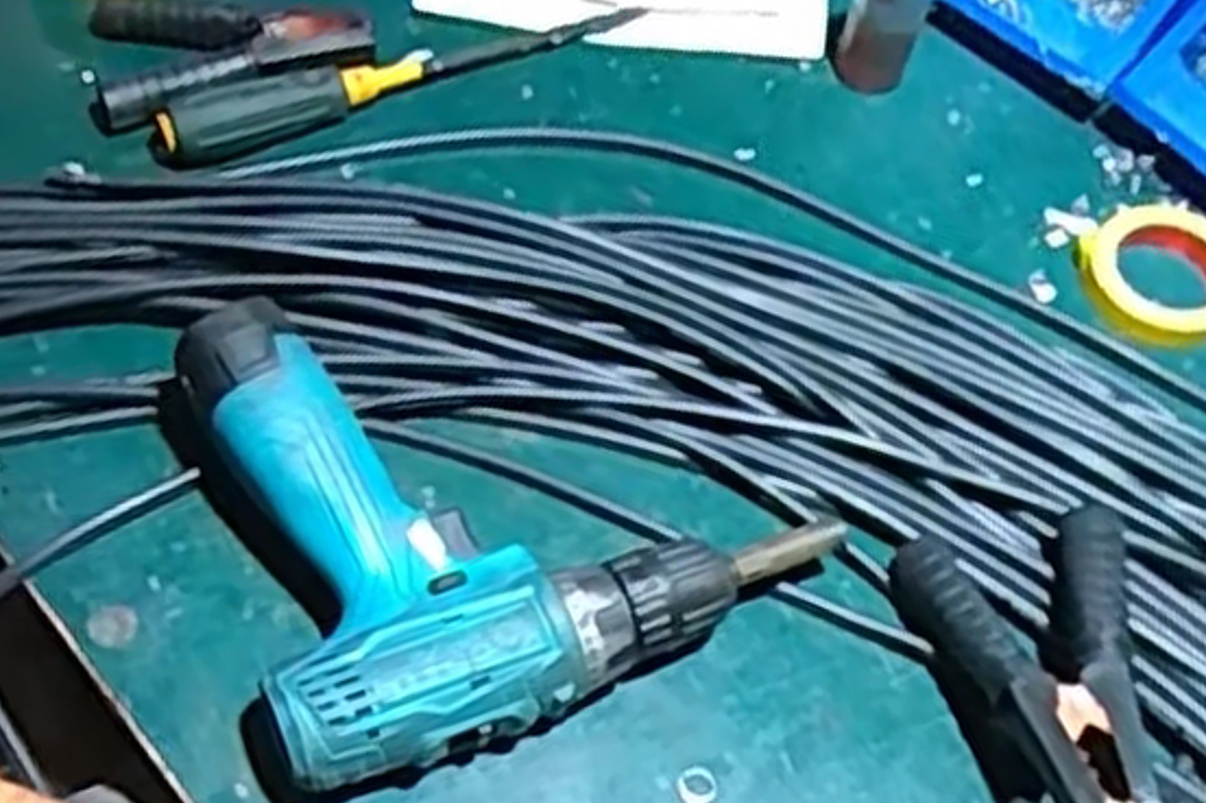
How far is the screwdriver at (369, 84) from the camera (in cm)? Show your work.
Edges: (152, 155), (641, 9)
Actual size across the view ≈ 25.1 cm
Size in the image = sqrt((641 - 152)^2 + (155 - 9)^2) = 510 px
Focal length ≈ 1550 px
Depth = focal length * actual size / size in the image = 1550 * 25.1 / 510 = 76.3 cm
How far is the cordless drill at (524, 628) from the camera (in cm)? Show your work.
Edges: (177, 348), (842, 536)
Actual size across the view ≈ 27.6 cm
Size in the image = sqrt((842 - 177)^2 + (536 - 348)^2) = 691 px
Depth = focal length * actual size / size in the image = 1550 * 27.6 / 691 = 61.9 cm
